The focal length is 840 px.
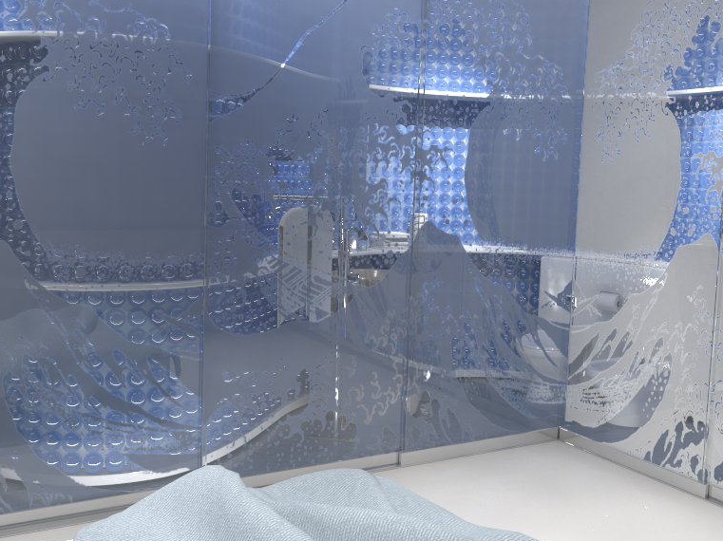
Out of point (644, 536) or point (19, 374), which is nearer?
point (19, 374)

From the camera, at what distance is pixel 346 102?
12.5ft

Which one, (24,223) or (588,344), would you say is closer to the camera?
(24,223)

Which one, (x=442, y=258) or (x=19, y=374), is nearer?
(x=19, y=374)

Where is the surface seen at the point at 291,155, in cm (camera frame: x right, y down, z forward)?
(-31, -51, 371)

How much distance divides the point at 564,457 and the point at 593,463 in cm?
15

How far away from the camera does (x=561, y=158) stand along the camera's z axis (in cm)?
451

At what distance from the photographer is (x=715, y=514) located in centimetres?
379

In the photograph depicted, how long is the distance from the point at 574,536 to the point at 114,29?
2752 mm

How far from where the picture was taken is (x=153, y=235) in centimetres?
346

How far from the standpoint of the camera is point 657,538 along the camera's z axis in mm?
3514

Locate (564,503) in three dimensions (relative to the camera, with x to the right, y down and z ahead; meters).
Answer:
(0.91, 1.04, 3.84)

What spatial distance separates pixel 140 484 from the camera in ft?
11.7

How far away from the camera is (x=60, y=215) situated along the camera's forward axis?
10.7 feet

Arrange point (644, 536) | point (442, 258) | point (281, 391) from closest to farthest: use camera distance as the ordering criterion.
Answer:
point (644, 536)
point (281, 391)
point (442, 258)

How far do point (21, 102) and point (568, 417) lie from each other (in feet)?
10.5

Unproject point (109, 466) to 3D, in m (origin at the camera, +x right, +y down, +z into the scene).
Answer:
(-1.05, 0.81, 3.48)

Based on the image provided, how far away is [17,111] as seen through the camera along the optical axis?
10.2 feet

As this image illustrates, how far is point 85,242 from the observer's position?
3.31 metres

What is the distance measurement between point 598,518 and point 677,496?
0.53 meters

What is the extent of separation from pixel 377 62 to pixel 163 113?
1053 millimetres

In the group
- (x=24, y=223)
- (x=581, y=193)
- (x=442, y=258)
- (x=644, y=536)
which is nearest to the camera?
(x=24, y=223)

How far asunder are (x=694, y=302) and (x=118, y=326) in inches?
102
